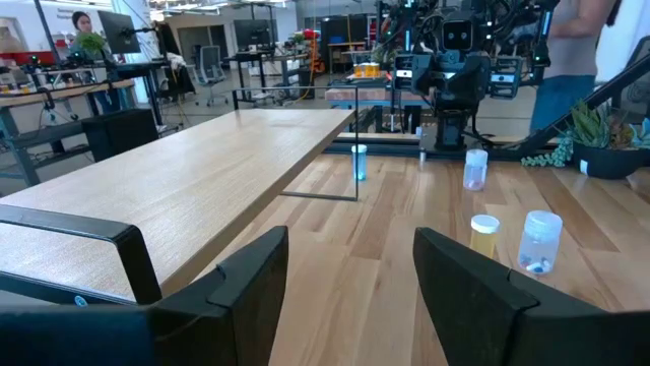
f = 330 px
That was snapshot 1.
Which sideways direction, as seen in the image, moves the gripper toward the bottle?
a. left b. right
b. right
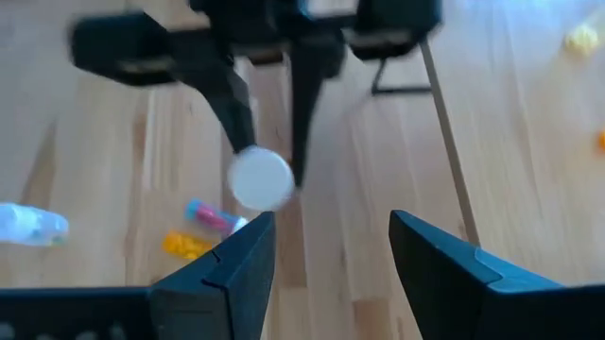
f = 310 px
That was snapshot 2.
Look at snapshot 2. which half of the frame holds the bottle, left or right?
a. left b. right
a. left
